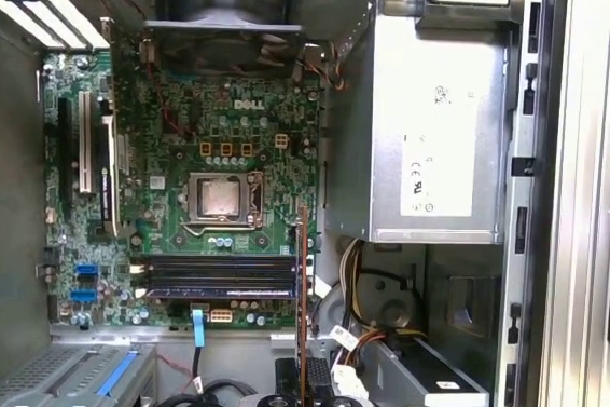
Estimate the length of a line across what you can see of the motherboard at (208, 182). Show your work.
Real size ≈ 24.4 cm
Endpoints: (45, 180), (317, 185)
Apparent size = √((317 − 45)² + (185 − 180)²) = 272 px
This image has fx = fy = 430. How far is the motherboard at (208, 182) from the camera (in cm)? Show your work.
Distance from the camera = focal length × real size ÷ apparent size = 430 × 24.4 ÷ 272 = 38.6 cm
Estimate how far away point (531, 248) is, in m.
0.243
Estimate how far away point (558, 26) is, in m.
0.229
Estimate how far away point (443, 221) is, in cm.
25.1
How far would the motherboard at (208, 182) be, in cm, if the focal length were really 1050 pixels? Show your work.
Distance from the camera = focal length × real size ÷ apparent size = 1050 × 24.4 ÷ 272 = 94.2 cm
